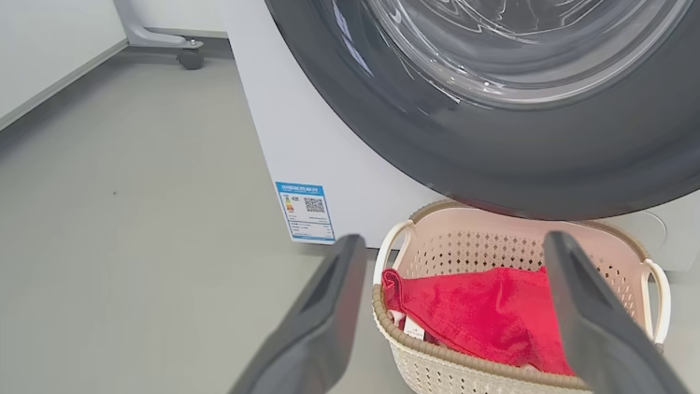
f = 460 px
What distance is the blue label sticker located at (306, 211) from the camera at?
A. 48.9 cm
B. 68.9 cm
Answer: B. 68.9 cm
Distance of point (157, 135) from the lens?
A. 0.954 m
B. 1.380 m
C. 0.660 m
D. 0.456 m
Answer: A. 0.954 m
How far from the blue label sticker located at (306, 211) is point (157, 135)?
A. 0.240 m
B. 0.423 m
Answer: B. 0.423 m
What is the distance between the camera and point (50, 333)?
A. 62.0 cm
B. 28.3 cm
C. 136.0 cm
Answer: A. 62.0 cm
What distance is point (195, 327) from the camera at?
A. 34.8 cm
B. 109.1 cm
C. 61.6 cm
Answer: C. 61.6 cm
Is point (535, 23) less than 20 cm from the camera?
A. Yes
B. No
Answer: B. No
